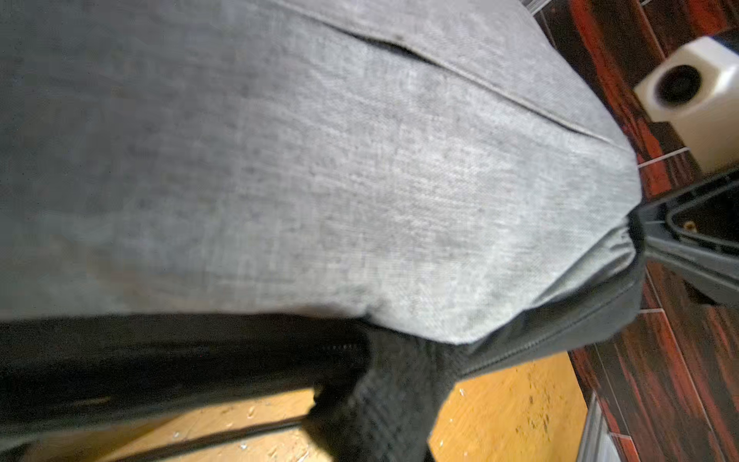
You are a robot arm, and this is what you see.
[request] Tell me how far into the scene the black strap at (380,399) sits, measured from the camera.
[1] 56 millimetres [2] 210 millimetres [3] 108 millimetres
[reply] [1] 56 millimetres
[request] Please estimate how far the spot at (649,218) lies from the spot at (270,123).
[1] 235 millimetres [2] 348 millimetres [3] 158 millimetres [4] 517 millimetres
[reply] [3] 158 millimetres
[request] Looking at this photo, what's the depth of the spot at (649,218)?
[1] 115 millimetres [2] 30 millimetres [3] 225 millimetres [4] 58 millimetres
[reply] [1] 115 millimetres
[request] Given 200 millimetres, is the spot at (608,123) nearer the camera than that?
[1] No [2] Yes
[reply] [2] Yes
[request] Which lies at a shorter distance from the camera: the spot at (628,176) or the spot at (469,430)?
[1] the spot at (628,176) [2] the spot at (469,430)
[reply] [1] the spot at (628,176)
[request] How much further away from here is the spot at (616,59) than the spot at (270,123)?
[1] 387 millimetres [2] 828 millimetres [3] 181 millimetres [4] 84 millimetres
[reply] [1] 387 millimetres
